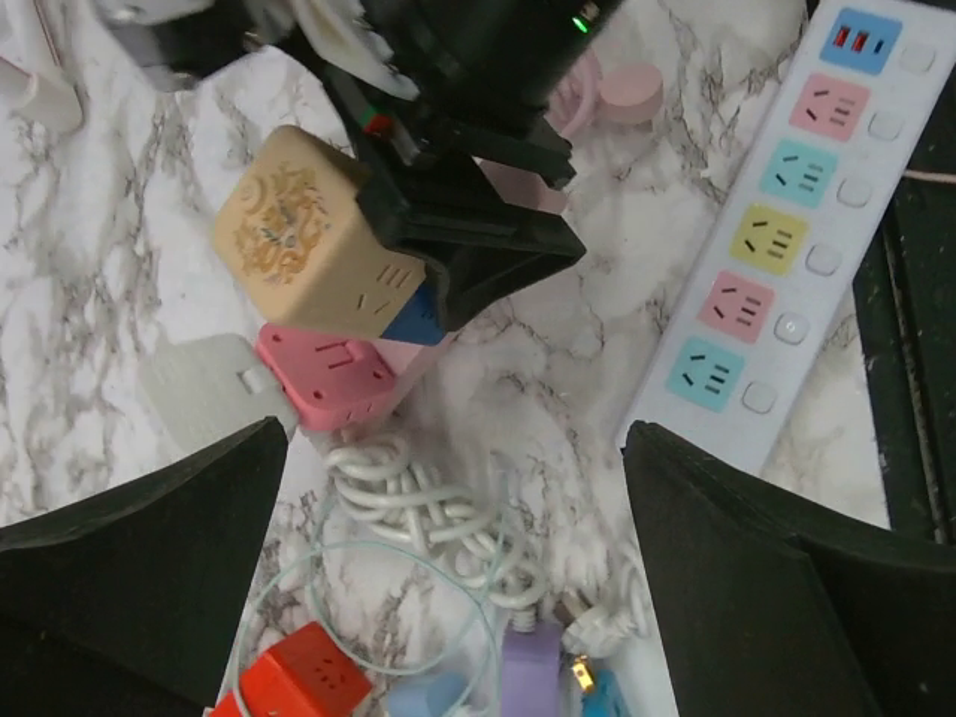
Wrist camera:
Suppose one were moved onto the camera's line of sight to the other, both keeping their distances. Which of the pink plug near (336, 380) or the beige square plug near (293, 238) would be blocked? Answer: the pink plug
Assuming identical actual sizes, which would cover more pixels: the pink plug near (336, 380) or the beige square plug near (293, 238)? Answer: the beige square plug
